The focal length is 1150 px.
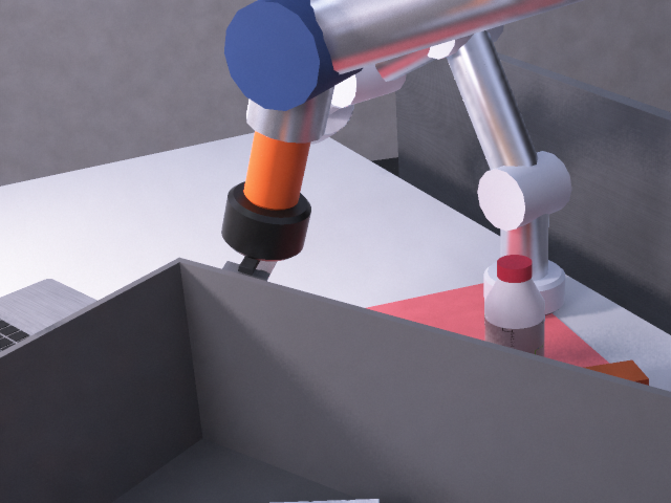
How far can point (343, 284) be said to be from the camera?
1.26 m

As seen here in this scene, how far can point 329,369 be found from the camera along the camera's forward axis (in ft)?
2.83

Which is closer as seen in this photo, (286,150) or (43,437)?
(43,437)

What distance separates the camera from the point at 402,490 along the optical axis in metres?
0.86

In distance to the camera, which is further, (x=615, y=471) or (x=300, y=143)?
(x=300, y=143)

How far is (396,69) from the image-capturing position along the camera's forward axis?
114.8 cm

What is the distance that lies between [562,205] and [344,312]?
15.52 inches

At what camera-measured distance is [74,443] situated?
0.87m

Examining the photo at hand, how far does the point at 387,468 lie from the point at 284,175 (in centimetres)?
24.2

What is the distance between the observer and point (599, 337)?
1113 millimetres

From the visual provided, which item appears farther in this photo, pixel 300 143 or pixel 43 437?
pixel 300 143

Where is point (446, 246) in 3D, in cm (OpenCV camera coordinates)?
(12.8, -0.5, 133.3)

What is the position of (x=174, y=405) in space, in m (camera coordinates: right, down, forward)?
(-0.133, 0.127, 0.950)

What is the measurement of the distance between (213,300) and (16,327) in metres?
0.36

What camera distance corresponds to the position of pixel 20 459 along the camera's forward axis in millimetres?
825

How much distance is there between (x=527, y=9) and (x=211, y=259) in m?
0.67

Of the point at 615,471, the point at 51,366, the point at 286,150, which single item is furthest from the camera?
the point at 286,150

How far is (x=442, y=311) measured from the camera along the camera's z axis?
3.875ft

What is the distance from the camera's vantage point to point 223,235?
0.95 metres

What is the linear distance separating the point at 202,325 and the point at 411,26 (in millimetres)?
303

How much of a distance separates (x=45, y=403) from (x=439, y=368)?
28.7 cm

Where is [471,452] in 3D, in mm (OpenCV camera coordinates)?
(95, 141, 805)

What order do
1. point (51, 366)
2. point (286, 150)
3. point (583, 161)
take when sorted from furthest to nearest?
point (583, 161) > point (286, 150) > point (51, 366)
